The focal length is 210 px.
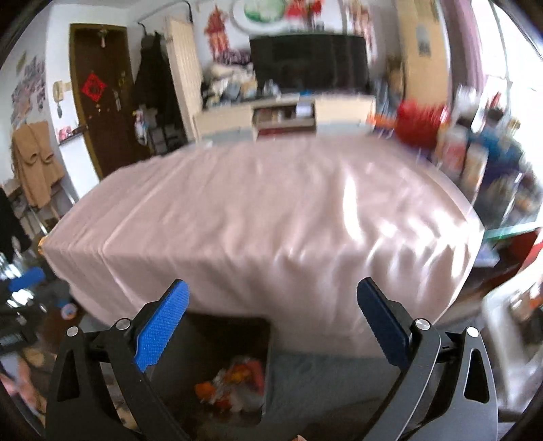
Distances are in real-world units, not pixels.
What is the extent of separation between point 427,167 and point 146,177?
28.10 inches

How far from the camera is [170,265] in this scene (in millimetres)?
252

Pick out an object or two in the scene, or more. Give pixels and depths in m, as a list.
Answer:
- grey rug (322, 383): 0.382 m
- wrappers (234, 383): 0.384 m

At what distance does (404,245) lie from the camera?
0.681ft

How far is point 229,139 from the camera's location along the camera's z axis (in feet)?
5.346

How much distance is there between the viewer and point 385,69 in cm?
139.1

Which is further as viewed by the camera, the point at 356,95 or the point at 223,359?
the point at 356,95

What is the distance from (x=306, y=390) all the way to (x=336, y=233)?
0.410m

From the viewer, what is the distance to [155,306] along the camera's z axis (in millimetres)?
85

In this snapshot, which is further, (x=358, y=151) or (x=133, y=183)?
(x=133, y=183)

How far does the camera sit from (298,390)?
0.379m

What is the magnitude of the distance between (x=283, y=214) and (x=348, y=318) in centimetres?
17.8

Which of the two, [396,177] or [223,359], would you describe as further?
[223,359]

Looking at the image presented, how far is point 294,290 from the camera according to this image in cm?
24.5

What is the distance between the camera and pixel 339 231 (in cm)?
23.7

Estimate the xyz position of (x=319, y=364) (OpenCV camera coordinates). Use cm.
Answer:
(12.2, 35.1, 42.6)

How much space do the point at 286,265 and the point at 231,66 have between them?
1.986 m

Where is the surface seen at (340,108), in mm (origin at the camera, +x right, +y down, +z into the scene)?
(536, -881, 1369)
